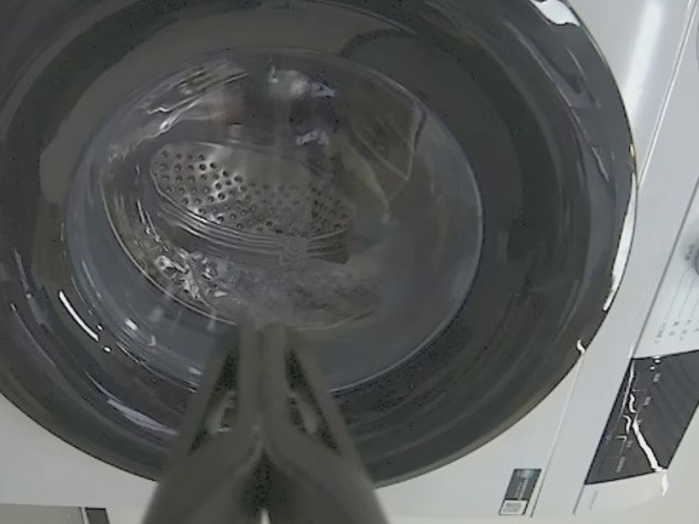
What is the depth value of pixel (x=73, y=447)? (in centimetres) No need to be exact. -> 63 centimetres.
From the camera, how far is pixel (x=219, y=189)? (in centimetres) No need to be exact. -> 55 centimetres.
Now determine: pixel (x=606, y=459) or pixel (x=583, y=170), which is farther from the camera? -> Pixel (x=606, y=459).
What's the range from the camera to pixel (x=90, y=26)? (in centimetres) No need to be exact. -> 43 centimetres.
